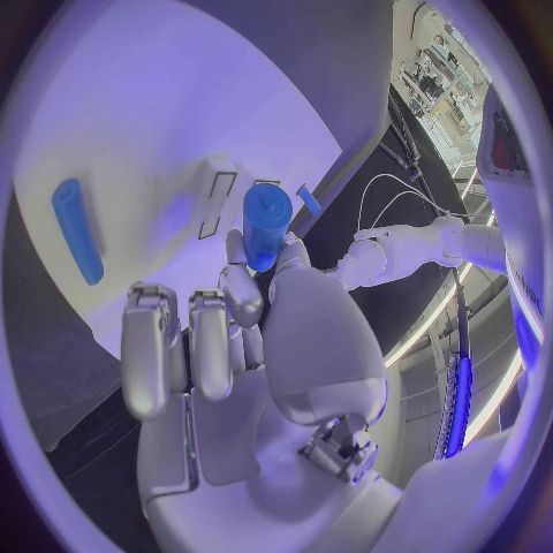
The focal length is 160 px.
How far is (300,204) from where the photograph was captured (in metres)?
0.30

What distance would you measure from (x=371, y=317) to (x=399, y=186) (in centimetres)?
69.2

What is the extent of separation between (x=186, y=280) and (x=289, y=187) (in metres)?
0.17

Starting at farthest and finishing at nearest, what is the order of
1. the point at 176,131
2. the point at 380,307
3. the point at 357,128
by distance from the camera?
1. the point at 380,307
2. the point at 357,128
3. the point at 176,131

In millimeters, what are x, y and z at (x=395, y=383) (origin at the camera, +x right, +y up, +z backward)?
(2024, -1396, -1821)

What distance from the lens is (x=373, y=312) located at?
2.977ft

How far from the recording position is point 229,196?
0.409 ft

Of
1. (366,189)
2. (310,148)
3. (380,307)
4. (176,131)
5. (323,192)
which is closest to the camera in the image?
(176,131)

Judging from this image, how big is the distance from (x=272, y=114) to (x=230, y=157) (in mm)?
41

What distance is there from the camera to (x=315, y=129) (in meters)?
0.14

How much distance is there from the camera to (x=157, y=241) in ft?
0.33

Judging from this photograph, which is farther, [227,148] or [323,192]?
[323,192]

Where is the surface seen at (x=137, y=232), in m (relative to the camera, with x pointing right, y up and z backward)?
(-0.088, 0.023, -0.079)

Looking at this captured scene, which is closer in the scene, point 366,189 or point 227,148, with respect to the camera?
point 227,148

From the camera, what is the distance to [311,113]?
0.375 ft

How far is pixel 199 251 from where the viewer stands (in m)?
0.16

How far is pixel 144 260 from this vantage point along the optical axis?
0.10 m

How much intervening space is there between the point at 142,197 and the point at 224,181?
55 millimetres

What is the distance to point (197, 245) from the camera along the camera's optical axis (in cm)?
14.8

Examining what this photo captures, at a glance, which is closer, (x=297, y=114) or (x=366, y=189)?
(x=297, y=114)

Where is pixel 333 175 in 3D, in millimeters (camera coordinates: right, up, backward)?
(153, 197, -335)

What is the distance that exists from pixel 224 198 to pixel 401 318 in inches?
48.42

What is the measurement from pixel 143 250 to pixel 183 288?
3.92 inches
